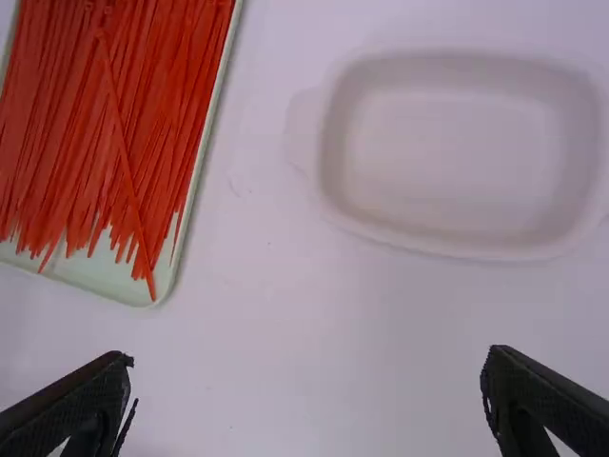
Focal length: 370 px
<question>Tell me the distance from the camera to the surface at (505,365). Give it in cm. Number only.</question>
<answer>8.5</answer>
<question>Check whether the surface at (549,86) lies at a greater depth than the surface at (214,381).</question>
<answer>no</answer>
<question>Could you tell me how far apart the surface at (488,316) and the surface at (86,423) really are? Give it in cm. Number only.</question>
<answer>26.7</answer>
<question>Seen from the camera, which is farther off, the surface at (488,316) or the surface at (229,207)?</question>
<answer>surface at (229,207)</answer>
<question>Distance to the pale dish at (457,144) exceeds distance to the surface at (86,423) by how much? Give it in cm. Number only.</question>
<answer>20.7</answer>
